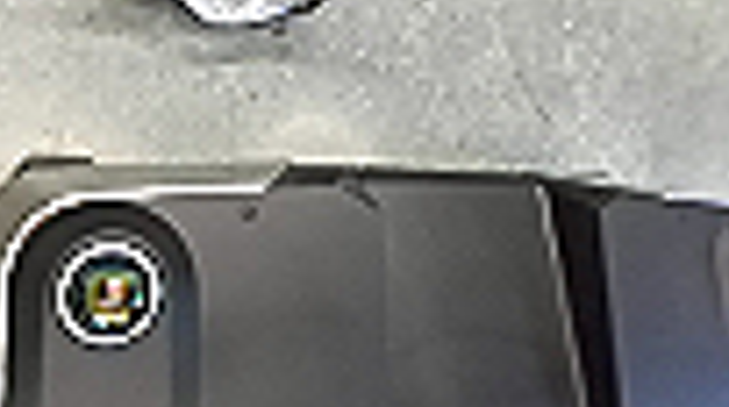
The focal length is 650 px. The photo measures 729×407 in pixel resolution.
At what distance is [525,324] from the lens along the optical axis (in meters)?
0.525

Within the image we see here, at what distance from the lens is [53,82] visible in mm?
583

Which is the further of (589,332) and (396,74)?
(396,74)

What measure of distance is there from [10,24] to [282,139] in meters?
0.284

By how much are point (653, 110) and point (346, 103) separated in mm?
501

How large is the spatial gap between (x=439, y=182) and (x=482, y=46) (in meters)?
0.357

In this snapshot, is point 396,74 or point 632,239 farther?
point 396,74

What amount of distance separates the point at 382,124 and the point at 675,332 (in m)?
0.359

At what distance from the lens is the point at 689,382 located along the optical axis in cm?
55.1

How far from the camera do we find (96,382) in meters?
0.338

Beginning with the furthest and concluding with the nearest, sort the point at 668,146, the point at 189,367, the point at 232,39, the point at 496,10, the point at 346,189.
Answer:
1. the point at 668,146
2. the point at 496,10
3. the point at 232,39
4. the point at 346,189
5. the point at 189,367

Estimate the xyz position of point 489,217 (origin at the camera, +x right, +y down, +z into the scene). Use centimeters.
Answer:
(9.9, 1.1, 53.6)

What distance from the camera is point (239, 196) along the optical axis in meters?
0.388

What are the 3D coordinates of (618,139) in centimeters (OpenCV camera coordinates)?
(35.2, -9.1, 93.8)

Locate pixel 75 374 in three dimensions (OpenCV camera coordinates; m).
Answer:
(-0.152, 0.090, 0.333)

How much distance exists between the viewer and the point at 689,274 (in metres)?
0.565

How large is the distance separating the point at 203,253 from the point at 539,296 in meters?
0.288

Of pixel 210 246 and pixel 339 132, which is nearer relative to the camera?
pixel 210 246

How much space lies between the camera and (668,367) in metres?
0.542

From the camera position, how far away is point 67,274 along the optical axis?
0.326 metres

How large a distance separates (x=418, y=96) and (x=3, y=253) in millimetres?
531

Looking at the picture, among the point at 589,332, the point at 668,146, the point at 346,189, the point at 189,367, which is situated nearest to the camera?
the point at 189,367

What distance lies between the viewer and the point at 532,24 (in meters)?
0.860
